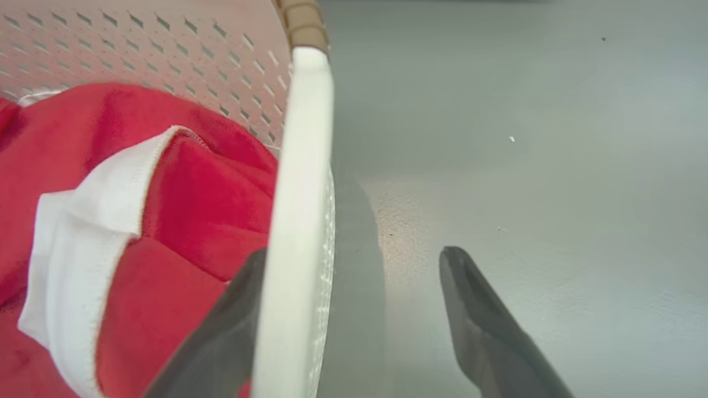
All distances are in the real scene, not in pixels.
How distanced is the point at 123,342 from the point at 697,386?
0.248 meters

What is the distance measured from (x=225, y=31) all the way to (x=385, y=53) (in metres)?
0.124

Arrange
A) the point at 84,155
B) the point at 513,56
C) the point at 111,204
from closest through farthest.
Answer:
the point at 111,204 → the point at 84,155 → the point at 513,56

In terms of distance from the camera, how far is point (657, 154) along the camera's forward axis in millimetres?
225

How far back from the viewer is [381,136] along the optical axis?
0.254 meters

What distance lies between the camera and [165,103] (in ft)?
0.655

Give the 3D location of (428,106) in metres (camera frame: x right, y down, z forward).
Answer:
(0.045, -0.055, 0.256)

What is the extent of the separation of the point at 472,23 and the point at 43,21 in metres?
0.226

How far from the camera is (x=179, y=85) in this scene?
0.202m

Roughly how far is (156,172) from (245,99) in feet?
0.214

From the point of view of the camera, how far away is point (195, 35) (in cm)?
18.1

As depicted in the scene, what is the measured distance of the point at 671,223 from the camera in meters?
0.211

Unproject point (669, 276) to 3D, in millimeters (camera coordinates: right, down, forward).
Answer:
(165, 40, 202)

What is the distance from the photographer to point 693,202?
0.213m

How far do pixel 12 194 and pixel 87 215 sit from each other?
8.3cm

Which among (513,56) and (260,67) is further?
(513,56)

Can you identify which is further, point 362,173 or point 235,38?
point 362,173

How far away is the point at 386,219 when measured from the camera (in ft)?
0.771

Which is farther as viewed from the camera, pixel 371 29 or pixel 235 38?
pixel 371 29

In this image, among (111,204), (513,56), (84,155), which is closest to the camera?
(111,204)

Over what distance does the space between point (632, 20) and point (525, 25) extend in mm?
65

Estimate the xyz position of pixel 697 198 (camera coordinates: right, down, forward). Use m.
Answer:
(0.188, -0.001, 0.214)

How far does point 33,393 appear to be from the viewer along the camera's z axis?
137 millimetres
